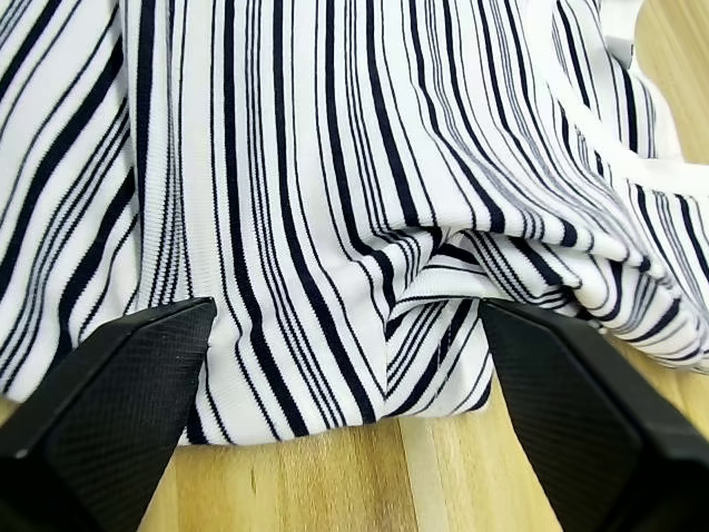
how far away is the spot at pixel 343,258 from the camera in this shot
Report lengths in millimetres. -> Approximately 119mm.
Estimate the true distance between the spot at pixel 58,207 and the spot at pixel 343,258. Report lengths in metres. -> Approximately 0.089m.
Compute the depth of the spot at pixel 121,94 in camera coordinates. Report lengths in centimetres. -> Approximately 11.7cm.
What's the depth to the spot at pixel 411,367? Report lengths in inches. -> Approximately 4.6in.
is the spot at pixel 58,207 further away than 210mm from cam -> No.
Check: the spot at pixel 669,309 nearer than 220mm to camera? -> Yes.
